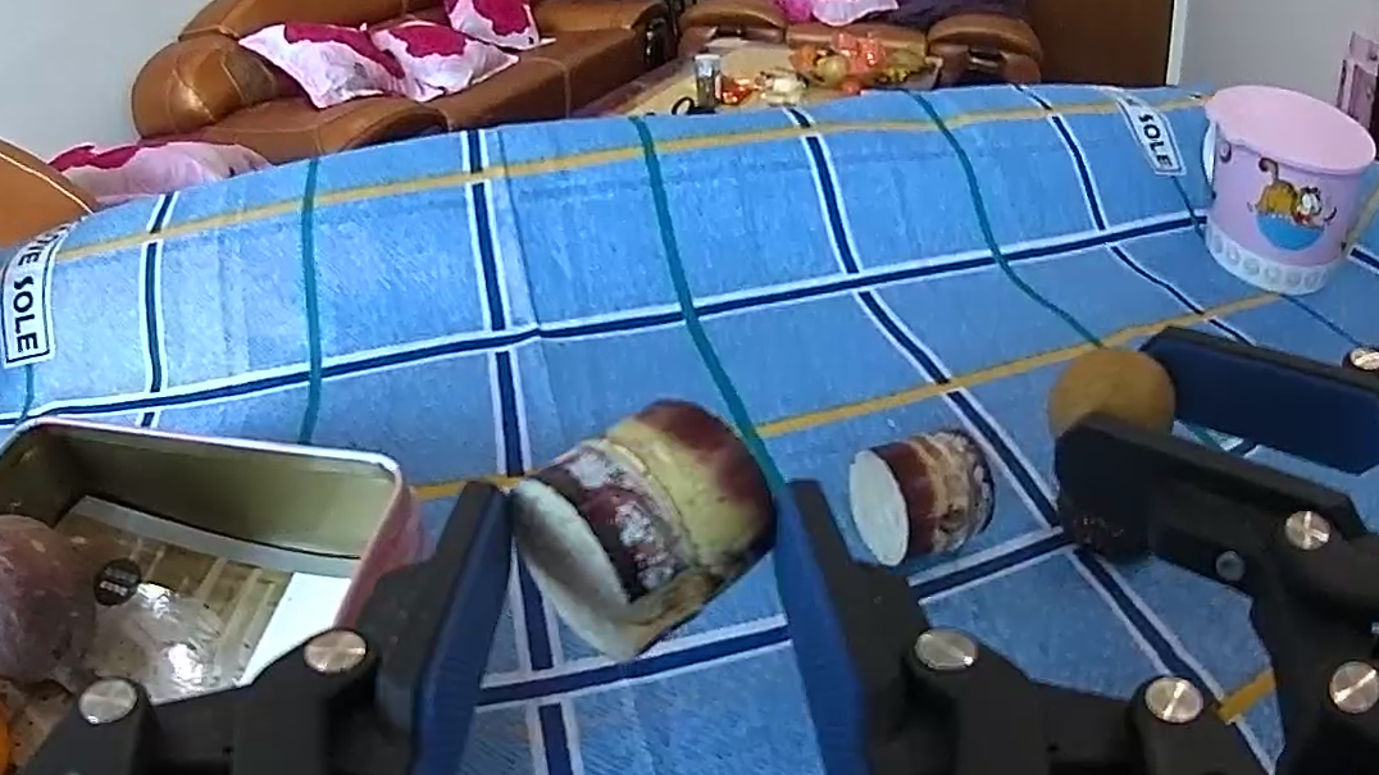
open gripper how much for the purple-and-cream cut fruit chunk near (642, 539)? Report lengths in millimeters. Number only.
38
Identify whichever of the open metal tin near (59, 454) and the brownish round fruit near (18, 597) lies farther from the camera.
open metal tin
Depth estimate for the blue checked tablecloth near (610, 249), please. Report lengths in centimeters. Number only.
33.4
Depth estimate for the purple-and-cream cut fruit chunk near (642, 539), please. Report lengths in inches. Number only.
4.1
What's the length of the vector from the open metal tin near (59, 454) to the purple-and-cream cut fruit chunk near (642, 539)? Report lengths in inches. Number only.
8.4
